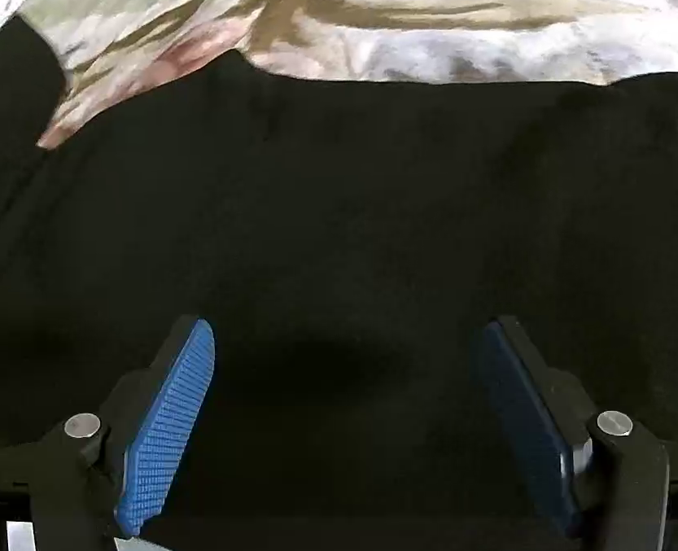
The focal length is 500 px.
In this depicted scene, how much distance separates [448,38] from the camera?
0.242 meters

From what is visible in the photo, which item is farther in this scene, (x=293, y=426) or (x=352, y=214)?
(x=352, y=214)

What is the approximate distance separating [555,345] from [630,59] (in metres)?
0.166

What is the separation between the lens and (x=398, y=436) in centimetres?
13.3

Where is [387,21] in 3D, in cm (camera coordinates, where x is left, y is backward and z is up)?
(-3.0, -27.3, 15.1)

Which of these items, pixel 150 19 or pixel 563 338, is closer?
pixel 563 338

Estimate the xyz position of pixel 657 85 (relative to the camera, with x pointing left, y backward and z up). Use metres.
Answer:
(-0.125, -0.157, 0.069)

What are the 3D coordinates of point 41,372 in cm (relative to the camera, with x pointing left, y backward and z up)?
(12.2, -17.9, -4.4)

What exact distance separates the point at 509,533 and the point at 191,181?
18.3 centimetres

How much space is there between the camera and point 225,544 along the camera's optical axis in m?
0.129

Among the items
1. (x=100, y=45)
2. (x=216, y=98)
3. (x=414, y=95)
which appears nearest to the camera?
(x=414, y=95)

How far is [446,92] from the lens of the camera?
0.664 feet

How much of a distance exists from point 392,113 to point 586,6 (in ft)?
0.488

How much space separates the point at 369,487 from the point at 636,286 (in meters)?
0.093

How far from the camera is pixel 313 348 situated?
15.5 centimetres

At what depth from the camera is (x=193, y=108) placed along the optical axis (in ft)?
0.783

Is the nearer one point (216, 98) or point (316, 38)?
point (216, 98)

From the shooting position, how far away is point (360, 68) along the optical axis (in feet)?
0.823

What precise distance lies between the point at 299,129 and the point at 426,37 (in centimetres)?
10.0

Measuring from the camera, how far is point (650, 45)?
20.2 centimetres

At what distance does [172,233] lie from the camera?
19.9 centimetres

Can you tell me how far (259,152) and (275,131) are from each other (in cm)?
1.3

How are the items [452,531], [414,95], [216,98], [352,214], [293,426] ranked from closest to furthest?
[452,531]
[293,426]
[352,214]
[414,95]
[216,98]
